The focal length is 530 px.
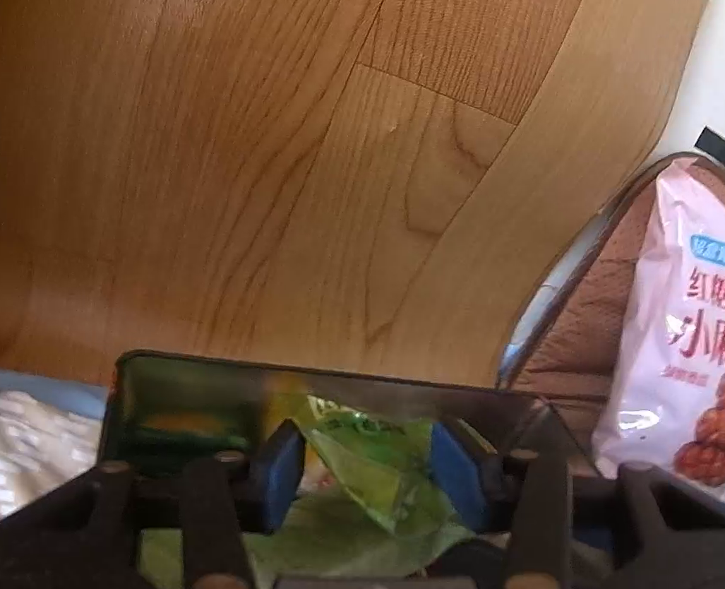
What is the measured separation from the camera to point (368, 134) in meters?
0.25

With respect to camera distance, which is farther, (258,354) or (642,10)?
(258,354)

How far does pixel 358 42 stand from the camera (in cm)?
21.5

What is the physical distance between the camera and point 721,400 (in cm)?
28.7

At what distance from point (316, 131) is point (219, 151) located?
0.05 m

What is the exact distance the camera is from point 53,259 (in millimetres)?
244

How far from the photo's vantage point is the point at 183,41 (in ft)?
0.66

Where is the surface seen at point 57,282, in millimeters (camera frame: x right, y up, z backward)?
(-166, 7, -252)

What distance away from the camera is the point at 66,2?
0.570 ft

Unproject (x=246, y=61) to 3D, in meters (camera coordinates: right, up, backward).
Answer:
(-0.051, 0.103, -0.212)

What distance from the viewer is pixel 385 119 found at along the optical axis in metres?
0.24

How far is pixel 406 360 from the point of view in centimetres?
36.7

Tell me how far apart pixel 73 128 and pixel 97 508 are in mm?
196

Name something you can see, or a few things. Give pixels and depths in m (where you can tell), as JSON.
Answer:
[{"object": "pink snack bag", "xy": [709, 332], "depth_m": 0.282}, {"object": "brown cushion", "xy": [582, 304], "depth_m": 0.347}, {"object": "green packet", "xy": [378, 459]}]

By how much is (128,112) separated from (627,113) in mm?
257

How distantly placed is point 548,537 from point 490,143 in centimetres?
22.5

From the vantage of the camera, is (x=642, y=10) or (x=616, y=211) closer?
(x=642, y=10)
